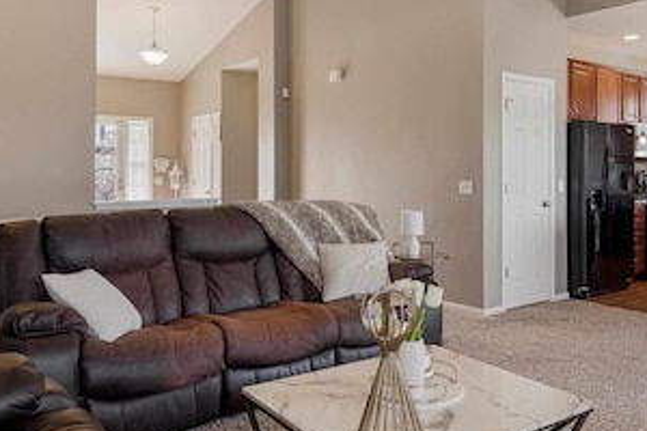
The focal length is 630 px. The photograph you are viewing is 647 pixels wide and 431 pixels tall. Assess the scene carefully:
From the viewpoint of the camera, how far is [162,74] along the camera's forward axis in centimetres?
1018

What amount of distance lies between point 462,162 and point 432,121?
1.71 feet

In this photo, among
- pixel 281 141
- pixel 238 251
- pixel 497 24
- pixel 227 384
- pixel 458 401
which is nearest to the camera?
pixel 458 401

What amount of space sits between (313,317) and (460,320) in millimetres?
2020

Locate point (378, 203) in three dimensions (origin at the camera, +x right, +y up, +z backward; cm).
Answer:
(57, 13, -616)

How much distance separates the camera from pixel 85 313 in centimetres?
311

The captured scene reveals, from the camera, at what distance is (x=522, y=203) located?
5310mm

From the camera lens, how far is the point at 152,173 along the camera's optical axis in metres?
10.7

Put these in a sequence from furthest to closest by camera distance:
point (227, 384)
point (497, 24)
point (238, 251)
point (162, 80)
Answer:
point (162, 80), point (497, 24), point (238, 251), point (227, 384)

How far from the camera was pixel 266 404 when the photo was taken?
2215 mm

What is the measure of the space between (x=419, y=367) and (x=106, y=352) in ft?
4.77

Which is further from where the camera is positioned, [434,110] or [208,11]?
[208,11]

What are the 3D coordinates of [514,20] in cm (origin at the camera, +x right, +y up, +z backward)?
(165, 169, -511)

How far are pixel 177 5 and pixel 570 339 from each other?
229 inches

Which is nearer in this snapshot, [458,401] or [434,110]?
[458,401]

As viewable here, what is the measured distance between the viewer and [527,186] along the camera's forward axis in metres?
5.34

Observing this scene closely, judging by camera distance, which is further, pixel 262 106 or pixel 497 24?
pixel 262 106

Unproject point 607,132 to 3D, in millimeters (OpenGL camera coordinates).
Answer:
(2803, 814, -5776)

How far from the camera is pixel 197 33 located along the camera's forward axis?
8.50 m

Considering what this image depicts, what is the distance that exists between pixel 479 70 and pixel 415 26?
92 cm

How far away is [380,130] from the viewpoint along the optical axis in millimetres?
6093

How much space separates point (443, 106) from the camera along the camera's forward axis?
5.35 m

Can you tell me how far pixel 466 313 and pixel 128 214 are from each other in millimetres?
2810
